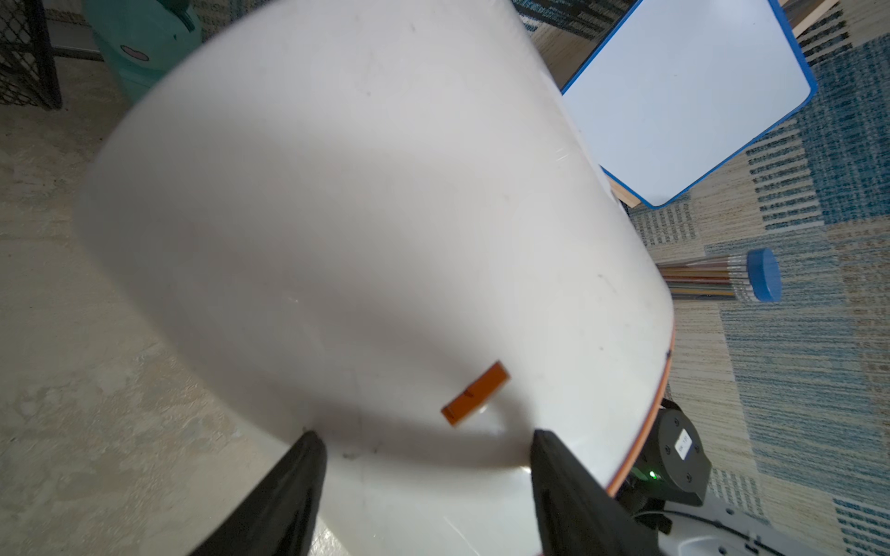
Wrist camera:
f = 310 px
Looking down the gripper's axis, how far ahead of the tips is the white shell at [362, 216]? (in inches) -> about 0.6 in
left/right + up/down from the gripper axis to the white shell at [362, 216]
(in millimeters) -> left: 18 mm, then up: 63 mm
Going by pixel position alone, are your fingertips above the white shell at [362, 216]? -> no
